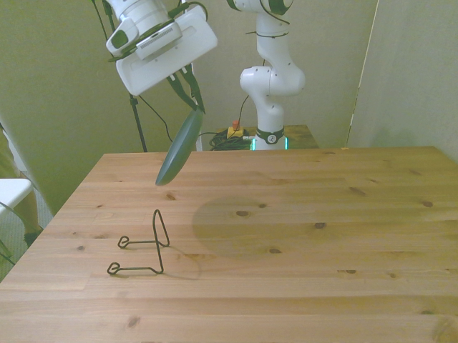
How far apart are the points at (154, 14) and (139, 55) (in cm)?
7.7
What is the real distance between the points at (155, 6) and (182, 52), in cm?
8.5
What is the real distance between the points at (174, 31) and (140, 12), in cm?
6.5
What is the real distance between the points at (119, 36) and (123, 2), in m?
0.06
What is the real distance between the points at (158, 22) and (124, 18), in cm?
5.8
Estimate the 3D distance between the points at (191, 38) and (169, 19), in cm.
5.0
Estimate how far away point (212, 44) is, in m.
0.54
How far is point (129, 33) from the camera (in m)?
0.50
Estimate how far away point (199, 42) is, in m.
0.53
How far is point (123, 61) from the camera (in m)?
0.52
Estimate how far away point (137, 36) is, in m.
0.50
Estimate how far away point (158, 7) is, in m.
0.49
